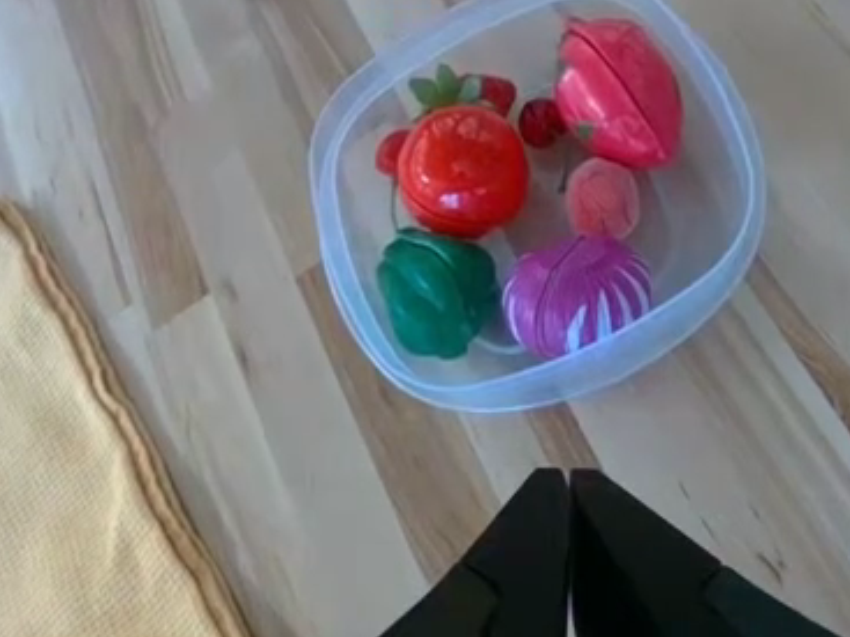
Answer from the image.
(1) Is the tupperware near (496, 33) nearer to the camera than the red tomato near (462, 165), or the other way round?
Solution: red tomato
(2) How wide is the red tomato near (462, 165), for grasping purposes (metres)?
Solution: 0.049
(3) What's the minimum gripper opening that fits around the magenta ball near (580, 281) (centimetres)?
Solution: 5.3
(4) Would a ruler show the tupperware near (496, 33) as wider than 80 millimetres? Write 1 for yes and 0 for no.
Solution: 1
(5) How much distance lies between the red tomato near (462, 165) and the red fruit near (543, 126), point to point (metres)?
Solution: 0.049
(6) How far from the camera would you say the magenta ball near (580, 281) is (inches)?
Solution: 10.6
